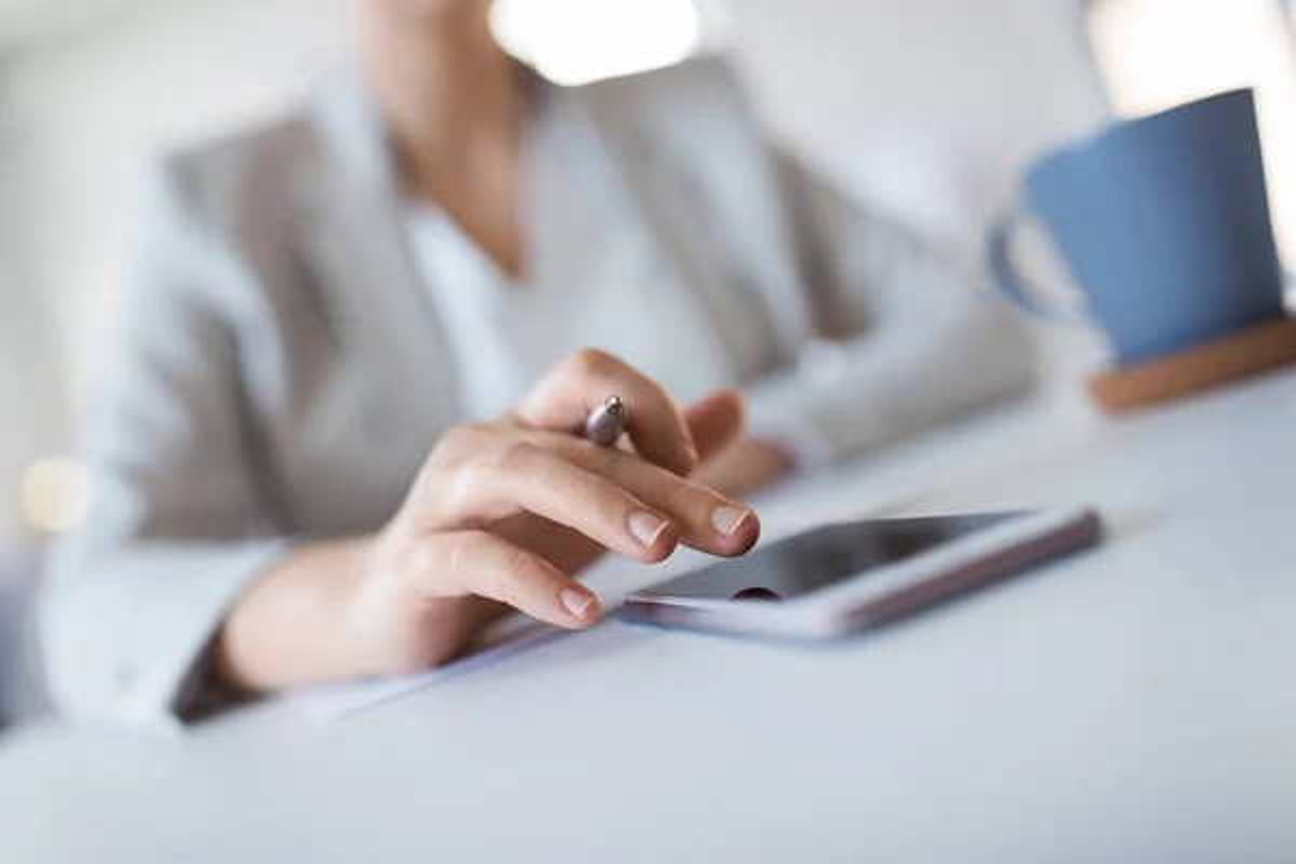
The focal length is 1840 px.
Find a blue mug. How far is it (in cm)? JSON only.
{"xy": [1158, 227], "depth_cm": 72.3}
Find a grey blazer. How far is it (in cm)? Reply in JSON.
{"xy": [370, 381], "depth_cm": 93.9}
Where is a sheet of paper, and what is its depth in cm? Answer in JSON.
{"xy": [532, 631], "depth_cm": 60.3}
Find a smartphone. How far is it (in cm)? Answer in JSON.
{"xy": [858, 573], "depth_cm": 53.5}
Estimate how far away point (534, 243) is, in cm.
104.1
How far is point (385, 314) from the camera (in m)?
0.954
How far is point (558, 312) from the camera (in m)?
1.025
